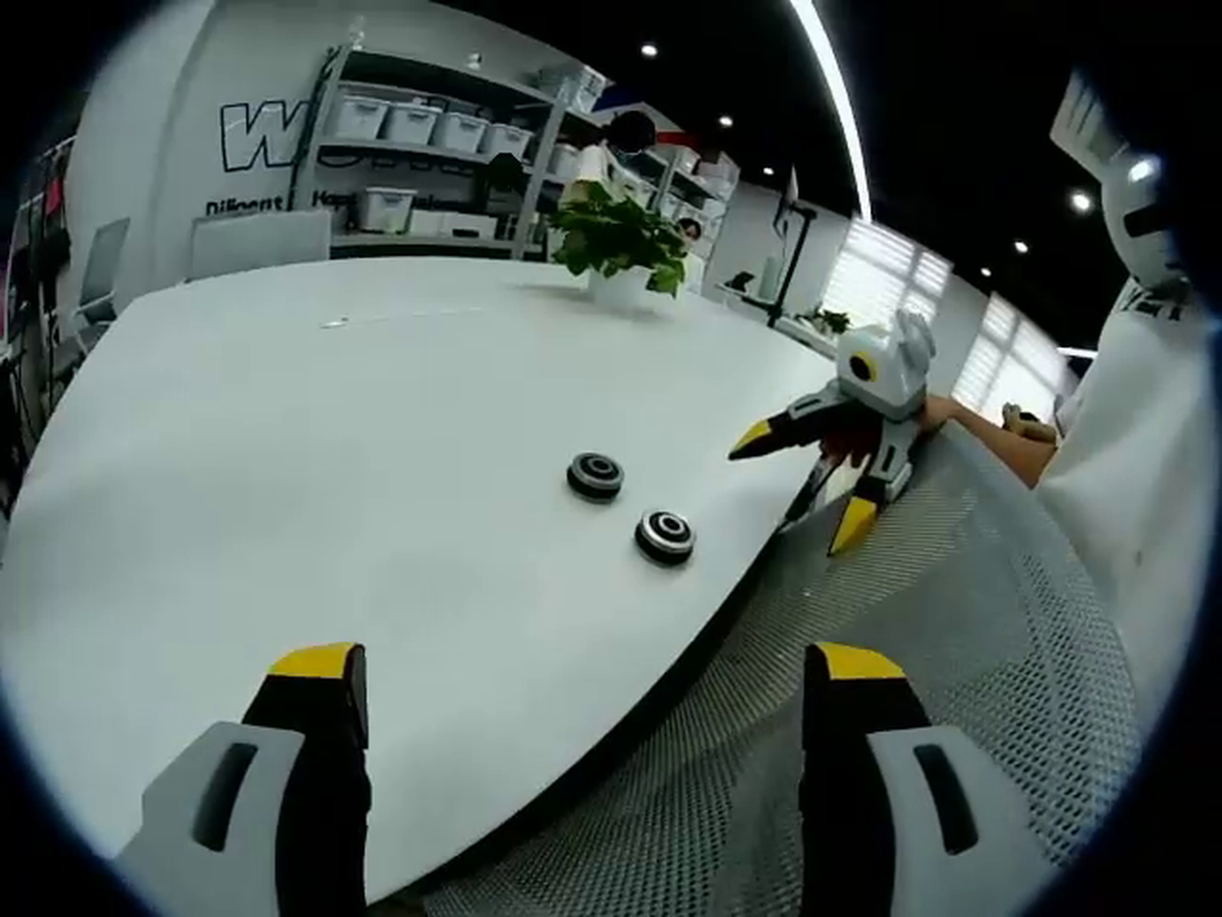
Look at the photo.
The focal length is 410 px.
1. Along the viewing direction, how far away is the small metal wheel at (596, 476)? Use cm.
It's roughly 30.1 cm from the lens.
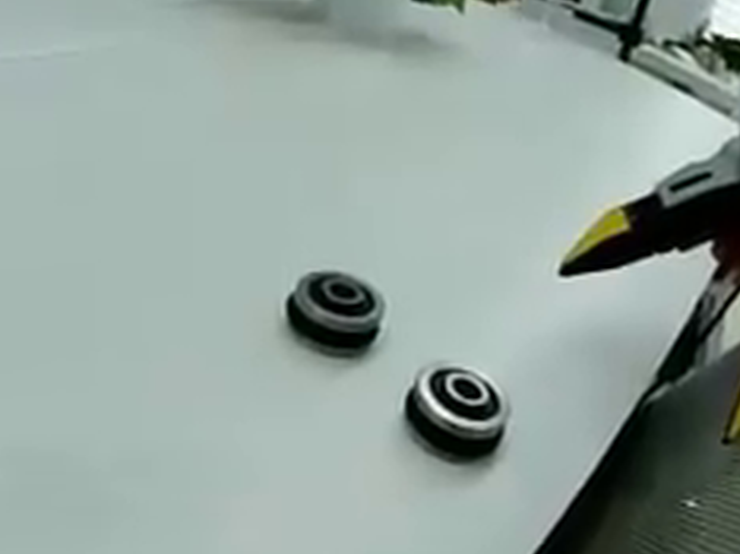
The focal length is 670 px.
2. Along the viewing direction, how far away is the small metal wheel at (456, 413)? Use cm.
It's roughly 26.2 cm from the lens.
